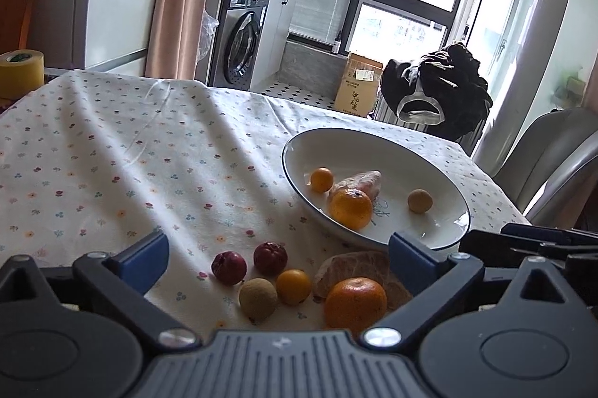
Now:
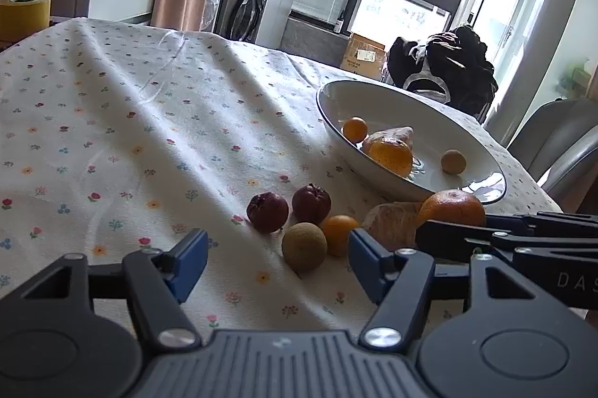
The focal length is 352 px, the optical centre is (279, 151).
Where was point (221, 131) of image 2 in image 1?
[196, 189]
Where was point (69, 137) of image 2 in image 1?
[63, 202]
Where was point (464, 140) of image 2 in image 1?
[432, 178]
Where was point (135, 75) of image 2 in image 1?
[121, 134]
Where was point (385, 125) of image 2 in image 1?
[354, 170]
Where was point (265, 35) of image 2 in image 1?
[263, 60]
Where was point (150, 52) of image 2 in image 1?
[137, 107]
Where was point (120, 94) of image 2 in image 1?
[106, 158]
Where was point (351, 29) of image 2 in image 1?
[349, 49]
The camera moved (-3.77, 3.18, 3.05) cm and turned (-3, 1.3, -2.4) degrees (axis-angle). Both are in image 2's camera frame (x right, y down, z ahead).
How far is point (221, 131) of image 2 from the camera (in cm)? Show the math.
Match in image 1: (196, 189)
Lens distortion: small
With the camera's turn undone = (196, 189) rotated by (3, -1.3, 2.4) degrees = (187, 167)
Disparity in y = 167 - 131 = 36 px
Pixels from centre = 167 - 151 = 16 px
Depth = (focal length × move down - pixels from centre × move ahead) / disparity = (352 × 3.18 - 16 × 3.05) / 36 = (1119.36 - 48.8) / 36 = 1070.56 / 36 = 29.7 cm
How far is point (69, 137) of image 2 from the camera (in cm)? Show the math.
Match in image 1: (63, 202)
Lens distortion: too large to triangulate
Estimated depth ≈ 22.2 cm
